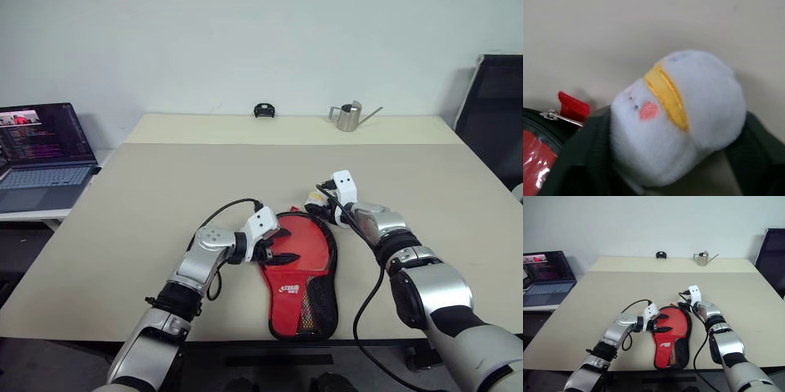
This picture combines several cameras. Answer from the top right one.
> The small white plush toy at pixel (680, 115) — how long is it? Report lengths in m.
I'd say 0.060 meters.
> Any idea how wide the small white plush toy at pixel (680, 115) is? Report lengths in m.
Best guess: 0.041 meters.
